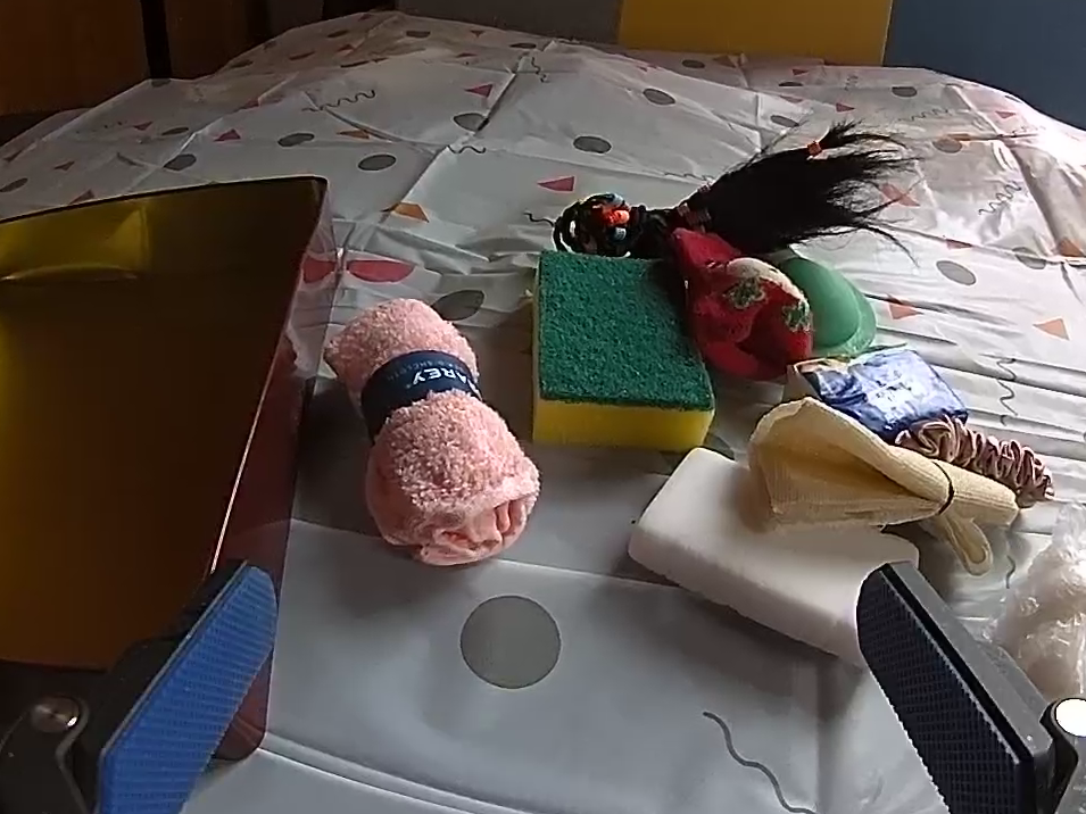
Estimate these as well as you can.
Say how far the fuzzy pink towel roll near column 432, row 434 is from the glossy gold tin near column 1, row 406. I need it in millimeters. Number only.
242
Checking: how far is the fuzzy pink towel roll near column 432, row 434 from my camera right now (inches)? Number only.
8.7
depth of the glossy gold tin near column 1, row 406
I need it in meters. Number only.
0.265
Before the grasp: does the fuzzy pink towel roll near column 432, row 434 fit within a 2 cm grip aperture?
No
